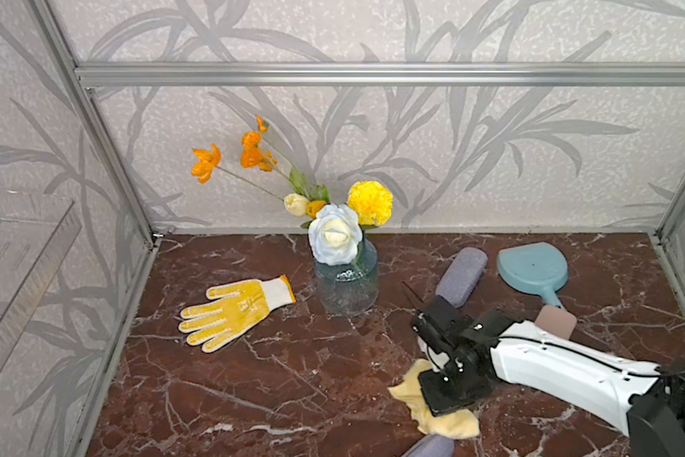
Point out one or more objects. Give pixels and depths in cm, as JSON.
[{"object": "yellow work glove", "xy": [231, 308], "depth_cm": 109.5}, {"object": "glass vase with flowers", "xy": [346, 262], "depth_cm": 78.6}]
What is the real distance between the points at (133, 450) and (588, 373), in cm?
75.1
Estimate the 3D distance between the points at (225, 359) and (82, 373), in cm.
27.0
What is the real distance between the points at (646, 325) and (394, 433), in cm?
55.1
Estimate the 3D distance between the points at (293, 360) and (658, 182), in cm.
86.4
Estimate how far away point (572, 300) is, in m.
1.11
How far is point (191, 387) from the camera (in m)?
0.99
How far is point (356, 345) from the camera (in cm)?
104.4
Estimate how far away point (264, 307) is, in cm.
108.7
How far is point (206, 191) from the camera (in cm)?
119.0
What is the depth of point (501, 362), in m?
0.63
